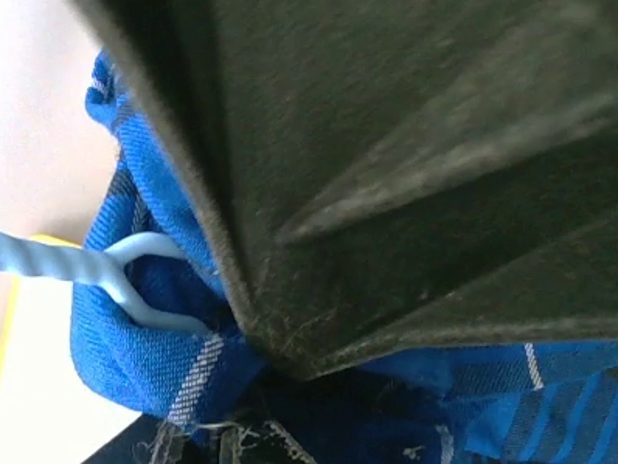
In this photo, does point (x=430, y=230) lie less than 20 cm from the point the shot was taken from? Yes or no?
Yes.
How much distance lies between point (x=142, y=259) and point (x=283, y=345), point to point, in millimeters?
Approx. 30 mm.
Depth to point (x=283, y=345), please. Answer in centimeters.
Approx. 9.0 cm.
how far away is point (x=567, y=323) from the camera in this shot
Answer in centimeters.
Approx. 6.6 cm.
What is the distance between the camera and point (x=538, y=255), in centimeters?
Approx. 6.9 cm.
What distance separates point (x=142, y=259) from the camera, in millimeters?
Approx. 102 mm.
